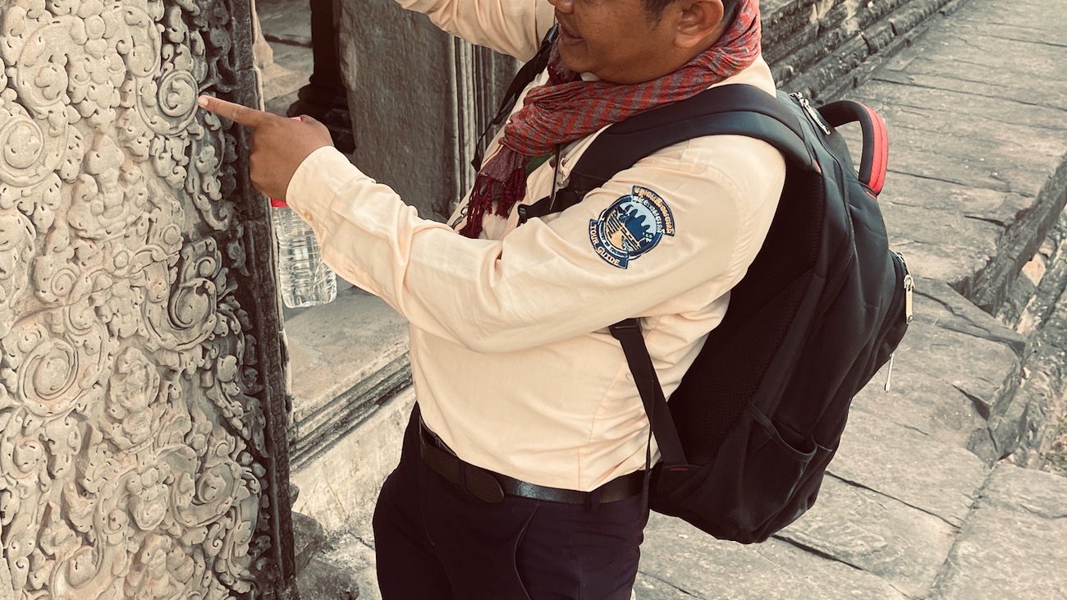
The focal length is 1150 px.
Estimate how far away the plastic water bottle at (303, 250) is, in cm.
333.4
